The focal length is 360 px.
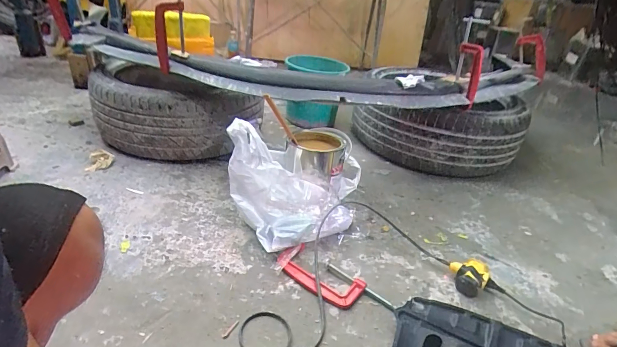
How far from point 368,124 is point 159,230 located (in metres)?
0.849

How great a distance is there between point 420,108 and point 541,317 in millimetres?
650

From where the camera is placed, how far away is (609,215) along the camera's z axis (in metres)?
1.203

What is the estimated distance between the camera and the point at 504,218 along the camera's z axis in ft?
3.665

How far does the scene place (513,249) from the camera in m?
0.986

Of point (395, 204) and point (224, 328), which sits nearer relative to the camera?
point (224, 328)

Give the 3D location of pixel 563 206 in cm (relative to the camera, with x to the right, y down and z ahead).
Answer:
(87.0, 11.2, 121.9)

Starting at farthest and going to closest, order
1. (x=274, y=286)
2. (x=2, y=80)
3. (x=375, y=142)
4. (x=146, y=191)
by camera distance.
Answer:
(x=2, y=80) → (x=375, y=142) → (x=146, y=191) → (x=274, y=286)

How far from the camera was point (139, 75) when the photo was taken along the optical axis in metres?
1.314

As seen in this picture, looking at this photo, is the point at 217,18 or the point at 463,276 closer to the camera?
the point at 463,276

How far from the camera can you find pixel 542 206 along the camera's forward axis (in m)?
1.204

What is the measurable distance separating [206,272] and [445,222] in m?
0.688

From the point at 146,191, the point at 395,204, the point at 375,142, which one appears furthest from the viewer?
the point at 375,142

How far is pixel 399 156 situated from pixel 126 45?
0.986 meters

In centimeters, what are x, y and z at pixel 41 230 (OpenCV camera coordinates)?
(-20.4, 4.3, 27.3)

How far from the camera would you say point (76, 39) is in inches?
45.33

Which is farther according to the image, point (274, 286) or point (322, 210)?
point (322, 210)

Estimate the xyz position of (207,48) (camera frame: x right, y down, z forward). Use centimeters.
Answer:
(-50.3, -62.5, 178.3)

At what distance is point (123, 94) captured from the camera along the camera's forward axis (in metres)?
1.062

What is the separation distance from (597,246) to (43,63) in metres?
2.523

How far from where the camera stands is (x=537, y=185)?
1.393 meters

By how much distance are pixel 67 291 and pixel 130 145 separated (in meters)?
0.931

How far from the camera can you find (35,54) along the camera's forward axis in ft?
6.310
